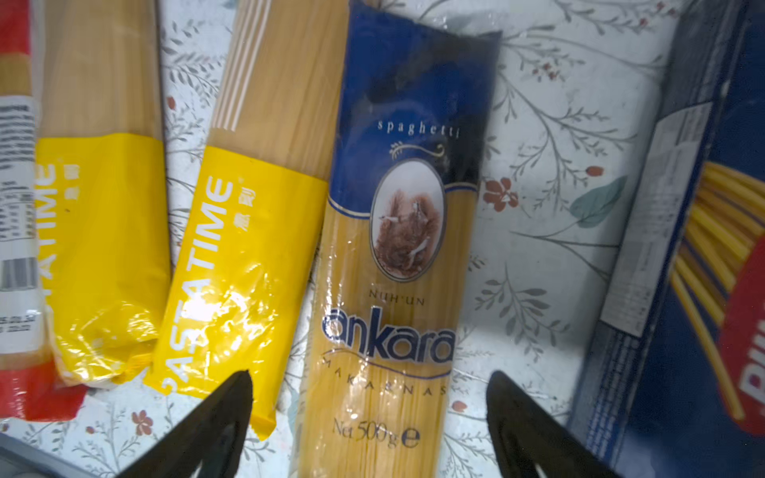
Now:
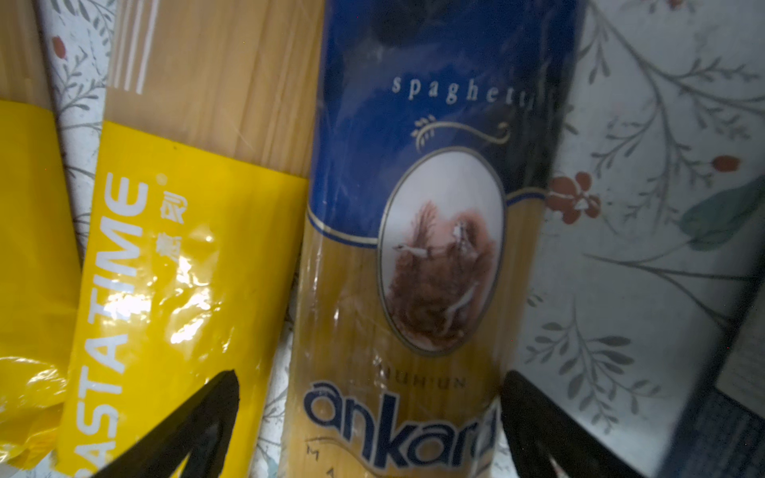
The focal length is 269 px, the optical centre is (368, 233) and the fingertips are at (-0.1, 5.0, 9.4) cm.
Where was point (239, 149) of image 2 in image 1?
[288, 162]
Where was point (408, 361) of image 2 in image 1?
[387, 285]
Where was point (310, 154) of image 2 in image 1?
[330, 165]
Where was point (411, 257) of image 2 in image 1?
[389, 223]
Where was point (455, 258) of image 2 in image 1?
[414, 222]
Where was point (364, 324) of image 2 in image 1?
[361, 265]
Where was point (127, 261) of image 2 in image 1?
[215, 230]
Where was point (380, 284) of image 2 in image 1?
[371, 240]
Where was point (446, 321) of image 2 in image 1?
[409, 259]
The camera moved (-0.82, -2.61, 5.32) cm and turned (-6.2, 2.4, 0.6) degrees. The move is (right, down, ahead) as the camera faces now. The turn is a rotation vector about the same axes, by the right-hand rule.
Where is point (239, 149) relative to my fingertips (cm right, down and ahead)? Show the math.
In image 1: (288, 162)
Lens distortion: small
With the camera's turn undone = (288, 162) rotated by (6.2, -2.4, -0.6) degrees = (272, 130)
Parallax in x = 272 - 239 = 33 px
Pixels from centre = 272 - 368 = -96 px
Depth = (focal length * move right - pixels from centre * move ahead) / parallax = (269 * (-0.82) - (-96) * 5.32) / 33 = (-220.58 - (-510.72)) / 33 = 290.14 / 33 = 8.8 cm
Right of the camera = (x - centre x) * depth / focal length = (239 - 368) * 8.8 / 269 = -4.2 cm
Down from the camera = (y - centre y) * depth / focal length = (149 - 233) * 8.8 / 269 = -2.7 cm
From the fingertips = (right, down, depth) - fingertips = (-4.2, -2.7, 8.8) - (-0.1, 5.0, 9.4) = (-4.1, -7.7, -0.6) cm
Between the fingers? no
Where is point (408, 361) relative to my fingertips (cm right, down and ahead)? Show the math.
In image 1: (387, 285)
Lens distortion: small
With the camera's turn undone = (387, 285) rotated by (6.2, -2.4, -0.6) degrees = (376, 255)
Parallax in y = 255 - 361 = -106 px
Pixels from centre = 255 - 233 = 22 px
Depth = (focal length * move down - pixels from centre * move ahead) / parallax = (269 * (-2.61) - 22 * 5.32) / (-106) = (-702.09 - 117.04) / (-106) = -819.13 / (-106) = 7.7 cm
Right of the camera: about 1.1 cm
Down from the camera: about 3.5 cm
From the fingertips = (right, down, depth) - fingertips = (1.1, 3.5, 7.7) - (-0.1, 5.0, 9.4) = (1.2, -1.5, -1.7) cm
Between the fingers? no
